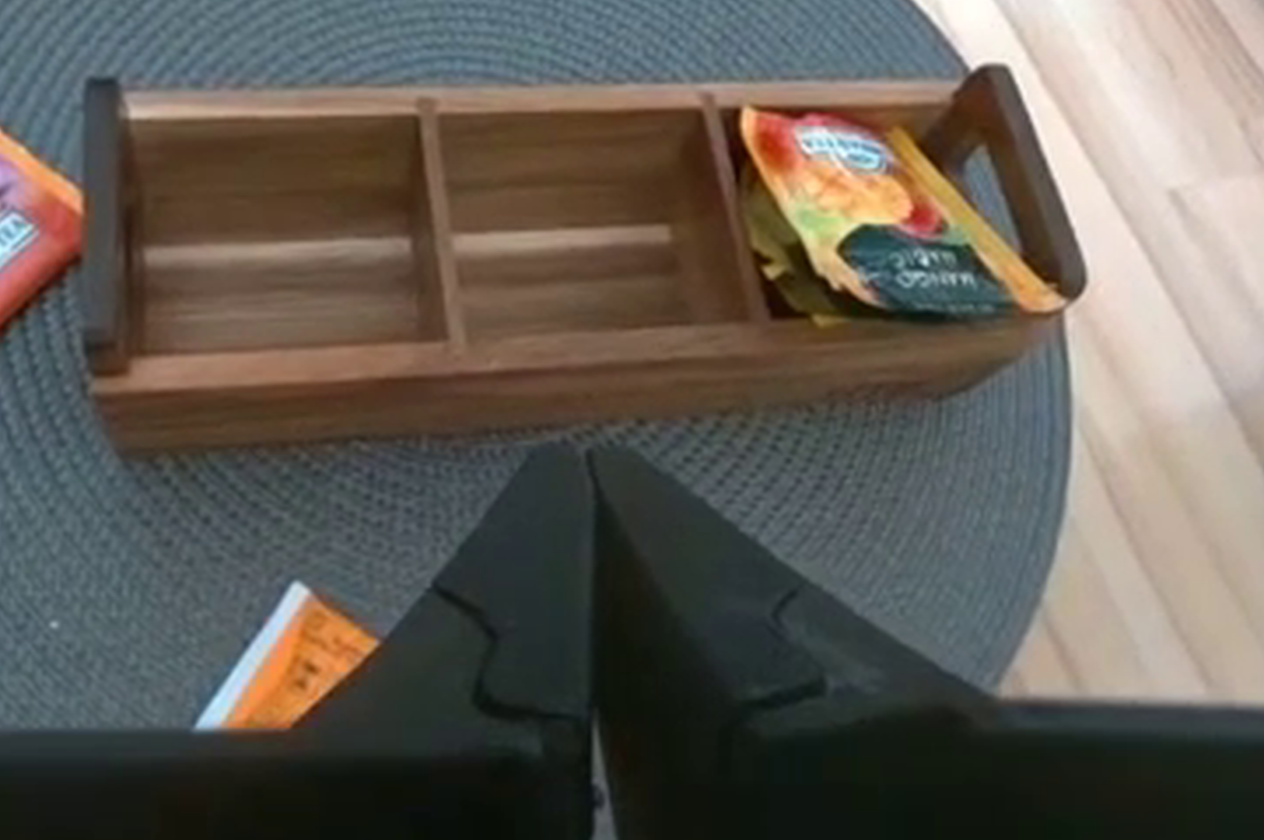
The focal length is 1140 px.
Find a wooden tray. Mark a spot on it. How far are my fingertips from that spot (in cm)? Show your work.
Where the fingertips would meet: at (588, 496), depth ≈ 10.9 cm
Wooden tray: at (397, 260), depth ≈ 31.8 cm
Forward = object depth − fingertip depth = 31.8 − 10.9 = 20.9 cm
Right of the fingertips ≈ -3.3 cm
Down from the fingertips ≈ -3.0 cm
Total distance = √(forward² + right² + down²) = √(20.9² + (-3.3)² + (-3.0)²) = 21.4 cm
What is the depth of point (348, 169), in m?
0.309
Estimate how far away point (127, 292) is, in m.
0.264
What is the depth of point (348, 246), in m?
0.318
